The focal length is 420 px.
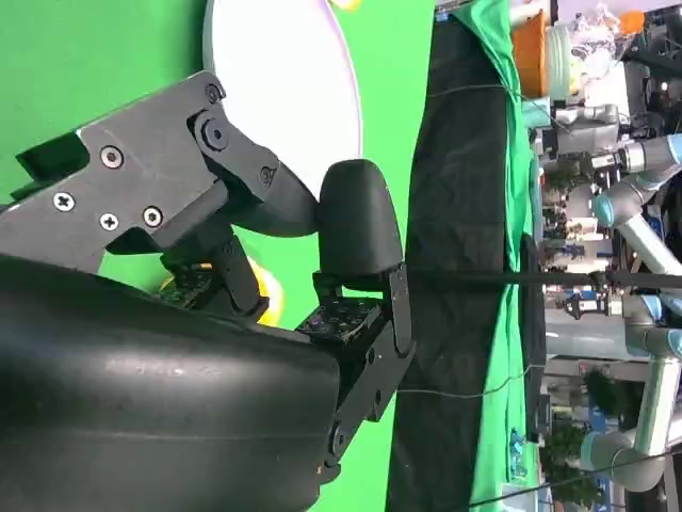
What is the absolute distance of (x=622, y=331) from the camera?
112.5 cm

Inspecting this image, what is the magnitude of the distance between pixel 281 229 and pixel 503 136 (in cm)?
102.8

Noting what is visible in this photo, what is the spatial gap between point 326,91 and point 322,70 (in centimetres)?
1.8

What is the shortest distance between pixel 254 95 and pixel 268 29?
0.195ft

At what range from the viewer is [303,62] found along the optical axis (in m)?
0.357

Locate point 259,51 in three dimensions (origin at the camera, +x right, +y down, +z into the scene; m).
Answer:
(-0.060, -0.153, 0.305)

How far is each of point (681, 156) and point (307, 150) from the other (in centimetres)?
99.1

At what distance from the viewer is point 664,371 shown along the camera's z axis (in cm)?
98.1

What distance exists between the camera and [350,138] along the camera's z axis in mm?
412

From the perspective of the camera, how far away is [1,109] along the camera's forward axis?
157 millimetres

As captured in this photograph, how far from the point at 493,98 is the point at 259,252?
94.8 cm

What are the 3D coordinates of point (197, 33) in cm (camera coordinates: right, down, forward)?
(-8.7, -13.8, 25.2)

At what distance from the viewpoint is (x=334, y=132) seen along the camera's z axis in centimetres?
39.8

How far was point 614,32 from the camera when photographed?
1.139m

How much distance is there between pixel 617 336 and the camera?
113.2 cm

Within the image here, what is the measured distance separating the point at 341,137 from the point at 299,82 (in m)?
0.070

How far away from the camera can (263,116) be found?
0.308 metres

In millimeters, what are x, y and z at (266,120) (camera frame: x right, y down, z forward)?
(-55, -105, 311)
